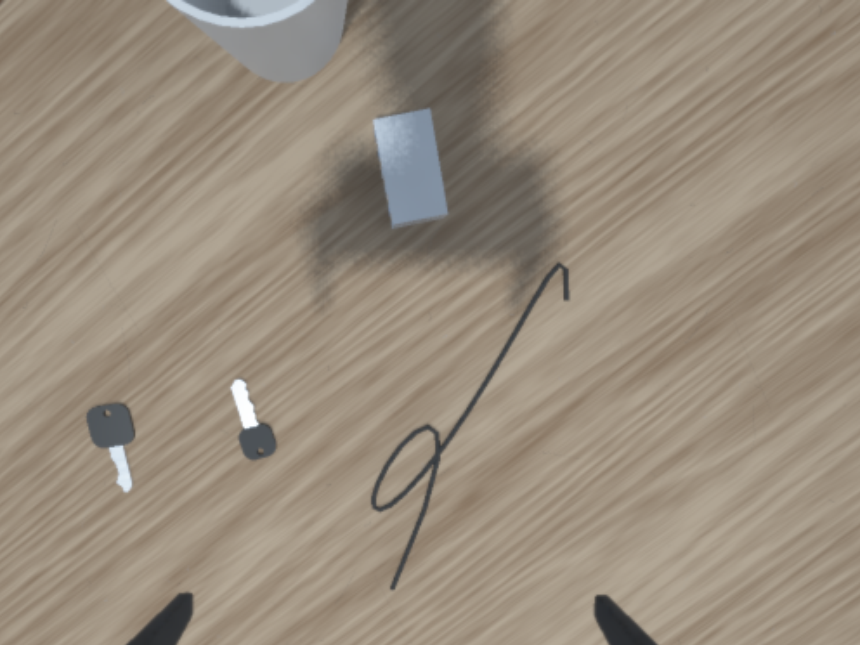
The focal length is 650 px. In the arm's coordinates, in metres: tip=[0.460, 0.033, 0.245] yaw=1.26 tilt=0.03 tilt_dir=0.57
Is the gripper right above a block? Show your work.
Block: pixel (410, 169)
Going straight down, the gripper lands at: (387, 415)
Error right in the image ≈ 0.010 m
Error up in the image ≈ 0.128 m
Image right, in the arm's axes = (cos(yaw), sin(yaw)) = (cos(1.26), sin(1.26)) = (0.306, 0.952)
Image up, in the arm's axes = (-sin(yaw), cos(yaw)) = (-0.952, 0.306)
Move = error right × image right + error up × image up = 0.010 × (0.306, 0.952) + 0.128 × (-0.952, 0.306) = (-0.119, 0.049) m
Target = tip + move = (0.460, 0.033) + (-0.119, 0.049) = (0.341, 0.082) m
Length of the move = √((-0.119)² + 0.049²) = 0.129 m
Lined up (within 0.02 m)? 0.129 ≥ 0.02, so no
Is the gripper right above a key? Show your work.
Key: pixel (252, 429)
Going straight down, the gripper lands at: (387, 415)
Error right in the image ≈ -0.074 m
Error up in the image ≈ -0.007 m
Image right, in the arm's axes = (cos(yaw), sin(yaw)) = (cos(1.26), sin(1.26)) = (0.306, 0.952)
Image up, in the arm's axes = (-sin(yaw), cos(yaw)) = (-0.952, 0.306)
Move = error right × image right + error up × image up = -0.074 × (0.306, 0.952) + (-0.007) × (-0.952, 0.306) = (-0.016, -0.073) m
Target = tip + move = (0.460, 0.033) + (-0.016, -0.073) = (0.444, -0.040) m
Length of the move = √((-0.016)² + (-0.073)²) = 0.075 m
Lined up (within 0.02 m)? 0.075 ≥ 0.02, so no
